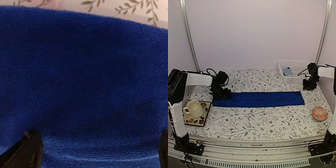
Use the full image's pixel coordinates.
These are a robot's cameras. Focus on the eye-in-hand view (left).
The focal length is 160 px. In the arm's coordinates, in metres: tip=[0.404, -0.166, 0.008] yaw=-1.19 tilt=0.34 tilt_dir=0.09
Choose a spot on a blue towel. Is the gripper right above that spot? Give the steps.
Blue towel: pixel (101, 72)
Spot straight below the gripper: (99, 138)
Gap right in the picture ≈ 0.001 m
Gap up in the picture ≈ 0.045 m
Picture right, in the arm's axes = (cos(yaw), sin(yaw)) = (cos(-1.19), sin(-1.19)) = (0.372, -0.928)
Picture up, in the arm's axes = (-sin(yaw), cos(yaw)) = (0.928, 0.372)
Move = gap right * picture right + gap up * picture up = 0.001 * (0.372, -0.928) + 0.045 * (0.928, 0.372) = (0.042, 0.016) m
New position = tip + move = (0.404, -0.166) + (0.042, 0.016) = (0.446, -0.150) m
Distance to move = sqrt(0.042^2 + 0.016^2) = 0.045 m
Lined up (within 0.02 m)? 0.045 >= 0.02, so no
